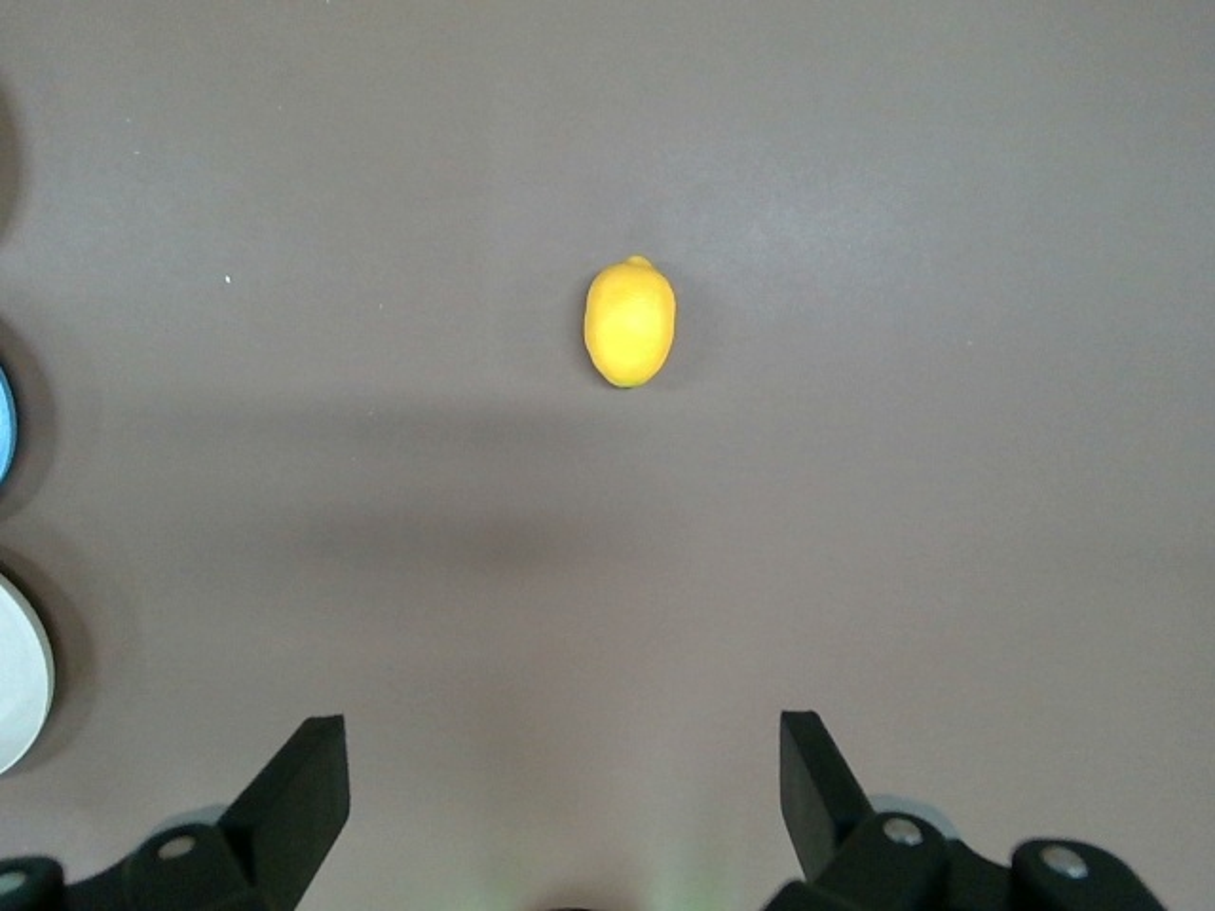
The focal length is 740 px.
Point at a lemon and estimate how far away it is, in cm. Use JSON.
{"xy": [631, 298], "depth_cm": 49.2}
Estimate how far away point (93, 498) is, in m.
0.59
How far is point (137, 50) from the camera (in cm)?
52.3
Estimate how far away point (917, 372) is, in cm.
55.2
